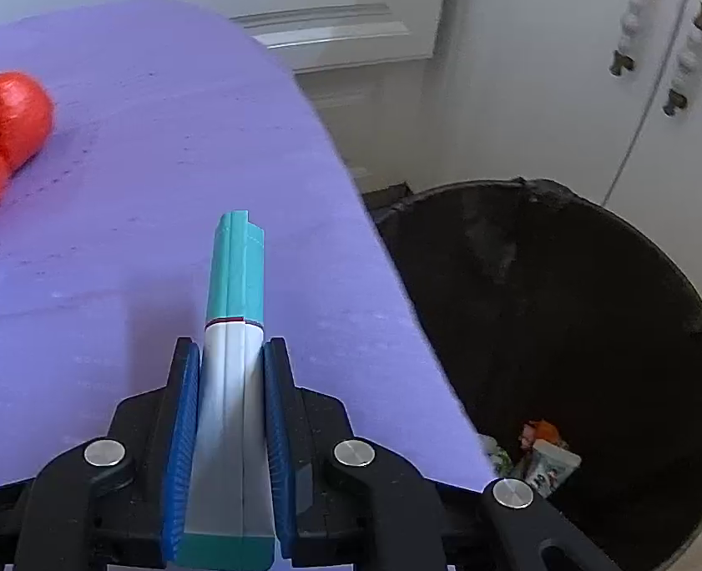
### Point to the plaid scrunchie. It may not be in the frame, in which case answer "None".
None

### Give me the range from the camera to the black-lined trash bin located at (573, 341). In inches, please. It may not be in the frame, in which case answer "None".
roughly 14.8 inches

